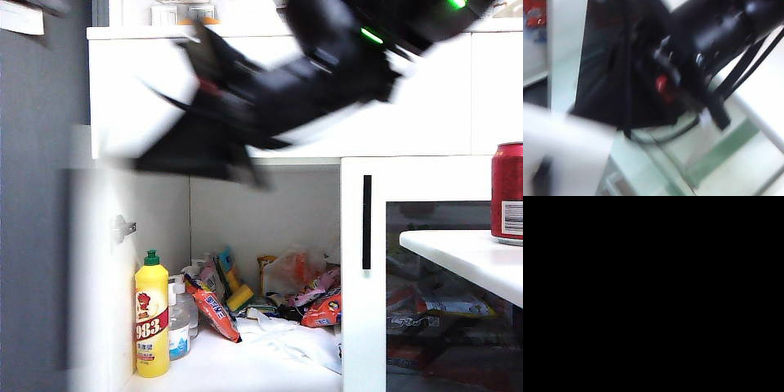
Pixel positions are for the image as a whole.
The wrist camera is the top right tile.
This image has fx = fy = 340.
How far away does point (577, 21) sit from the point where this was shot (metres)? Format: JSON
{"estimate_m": 0.588}

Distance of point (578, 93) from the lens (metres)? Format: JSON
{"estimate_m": 0.810}

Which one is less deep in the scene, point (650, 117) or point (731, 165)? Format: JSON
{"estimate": "point (650, 117)"}

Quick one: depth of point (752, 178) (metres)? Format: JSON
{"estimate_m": 0.768}

